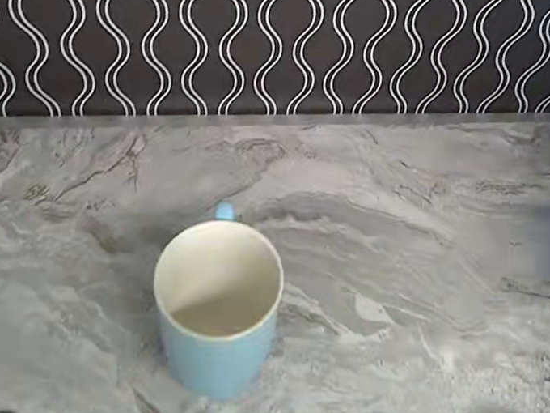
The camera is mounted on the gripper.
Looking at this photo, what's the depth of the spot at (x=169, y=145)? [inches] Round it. 23 in
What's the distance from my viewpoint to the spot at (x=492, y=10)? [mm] 582 mm
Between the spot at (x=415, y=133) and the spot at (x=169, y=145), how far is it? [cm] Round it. 28 cm
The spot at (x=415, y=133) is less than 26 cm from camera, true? no
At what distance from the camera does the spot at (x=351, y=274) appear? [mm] 494 mm
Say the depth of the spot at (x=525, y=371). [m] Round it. 0.45 m
